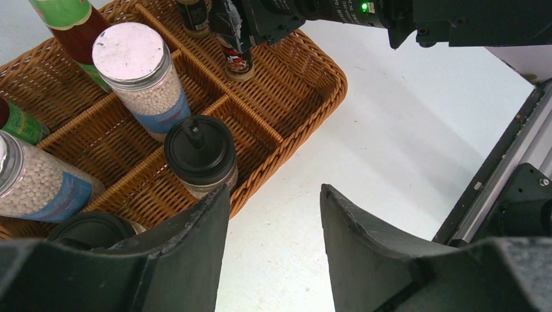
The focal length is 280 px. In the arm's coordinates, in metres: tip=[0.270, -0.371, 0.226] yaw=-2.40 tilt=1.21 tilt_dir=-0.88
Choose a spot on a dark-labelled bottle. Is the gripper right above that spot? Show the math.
Dark-labelled bottle: pixel (75, 22)
Going straight down, the gripper lands at: (254, 225)
Offset right in the image ~ -0.168 m
Offset up in the image ~ 0.162 m
Image right, in the arm's axes = (cos(yaw), sin(yaw)) = (cos(-2.40), sin(-2.40)) = (-0.737, -0.675)
Image up, in the arm's axes = (-sin(yaw), cos(yaw)) = (0.675, -0.737)
Move = offset right * image right + offset up * image up = -0.168 * (-0.737, -0.675) + 0.162 * (0.675, -0.737) = (0.233, -0.006) m
Target = tip + move = (0.270, -0.371) + (0.233, -0.006) = (0.503, -0.377) m
Distance to move = sqrt(0.233**2 + (-0.006)**2) = 0.233 m
Lined up (within 0.02 m)? 0.233 >= 0.02, so no
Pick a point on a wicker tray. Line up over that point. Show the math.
Wicker tray: pixel (273, 108)
Going straight down, the gripper lands at: (254, 225)
Offset right in the image ~ 0.022 m
Offset up in the image ~ 0.157 m
Image right, in the arm's axes = (cos(yaw), sin(yaw)) = (cos(-2.40), sin(-2.40)) = (-0.737, -0.675)
Image up, in the arm's axes = (-sin(yaw), cos(yaw)) = (0.675, -0.737)
Move = offset right * image right + offset up * image up = 0.022 * (-0.737, -0.675) + 0.157 * (0.675, -0.737) = (0.090, -0.131) m
Target = tip + move = (0.270, -0.371) + (0.090, -0.131) = (0.360, -0.502) m
Distance to move = sqrt(0.090**2 + (-0.131)**2) = 0.159 m
Lined up to begin with (within 0.02 m)? 0.159 >= 0.02, so no
